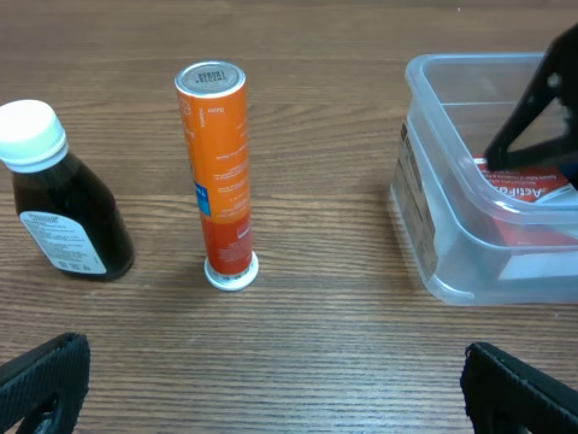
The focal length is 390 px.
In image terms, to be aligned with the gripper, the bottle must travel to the right.
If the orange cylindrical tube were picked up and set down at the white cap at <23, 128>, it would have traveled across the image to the left.
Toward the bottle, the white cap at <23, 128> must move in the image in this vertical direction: down.
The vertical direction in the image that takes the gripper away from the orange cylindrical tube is down.
